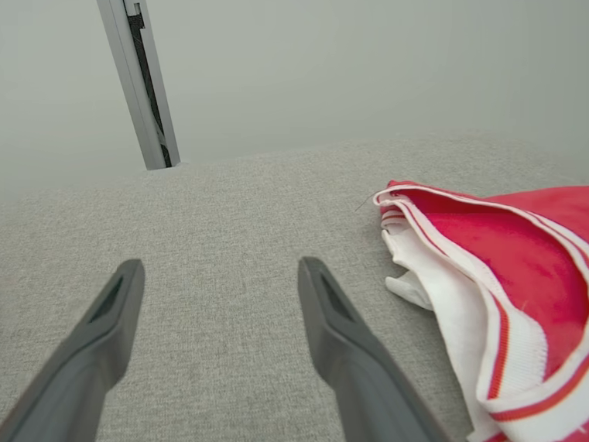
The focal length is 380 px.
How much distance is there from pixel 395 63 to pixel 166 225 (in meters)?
0.512

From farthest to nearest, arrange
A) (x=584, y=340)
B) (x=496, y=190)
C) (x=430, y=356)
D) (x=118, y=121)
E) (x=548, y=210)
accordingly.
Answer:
(x=118, y=121) > (x=496, y=190) > (x=548, y=210) > (x=430, y=356) > (x=584, y=340)

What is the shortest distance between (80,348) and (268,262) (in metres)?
0.184

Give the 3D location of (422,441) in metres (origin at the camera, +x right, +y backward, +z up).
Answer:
(0.019, -0.064, -0.033)

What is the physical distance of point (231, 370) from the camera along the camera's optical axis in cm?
18.9

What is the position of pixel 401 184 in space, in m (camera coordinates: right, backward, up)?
(0.069, -0.271, 0.024)

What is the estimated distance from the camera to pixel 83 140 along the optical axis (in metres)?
0.598

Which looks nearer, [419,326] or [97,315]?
[97,315]

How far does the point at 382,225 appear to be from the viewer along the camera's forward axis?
0.261m

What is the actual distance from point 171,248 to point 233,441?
0.140 metres

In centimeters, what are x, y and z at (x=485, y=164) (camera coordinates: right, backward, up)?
(16.1, -36.6, 4.9)

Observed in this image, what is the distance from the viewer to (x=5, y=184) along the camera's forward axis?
0.600 metres

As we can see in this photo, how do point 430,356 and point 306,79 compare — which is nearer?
point 430,356

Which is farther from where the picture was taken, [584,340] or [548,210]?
[548,210]

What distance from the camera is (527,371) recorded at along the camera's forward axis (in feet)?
0.537

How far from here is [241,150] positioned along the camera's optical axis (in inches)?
27.02

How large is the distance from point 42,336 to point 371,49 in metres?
0.605

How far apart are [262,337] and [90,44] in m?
0.545

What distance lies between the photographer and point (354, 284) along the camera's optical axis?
23.8cm

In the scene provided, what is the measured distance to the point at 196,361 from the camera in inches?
7.53

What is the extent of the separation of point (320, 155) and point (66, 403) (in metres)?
0.353

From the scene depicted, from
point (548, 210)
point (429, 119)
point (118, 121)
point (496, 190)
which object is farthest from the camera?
point (429, 119)

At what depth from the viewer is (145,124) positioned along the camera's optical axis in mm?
617
